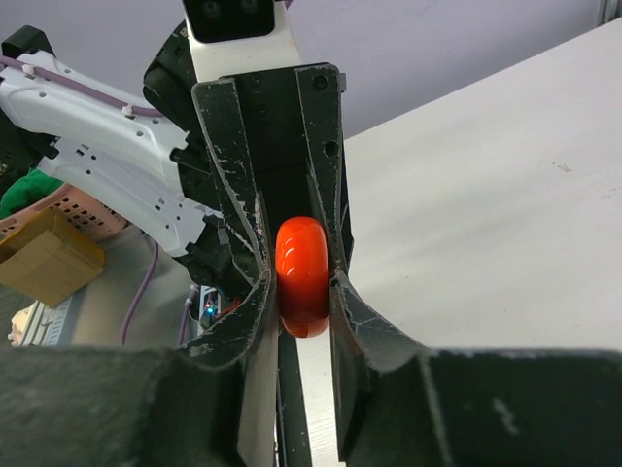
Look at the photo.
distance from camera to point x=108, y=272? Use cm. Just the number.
81.4
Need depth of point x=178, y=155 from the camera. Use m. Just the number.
0.323
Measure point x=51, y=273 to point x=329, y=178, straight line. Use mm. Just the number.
803
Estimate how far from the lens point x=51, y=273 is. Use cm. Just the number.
76.7
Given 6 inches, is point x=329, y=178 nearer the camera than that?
no
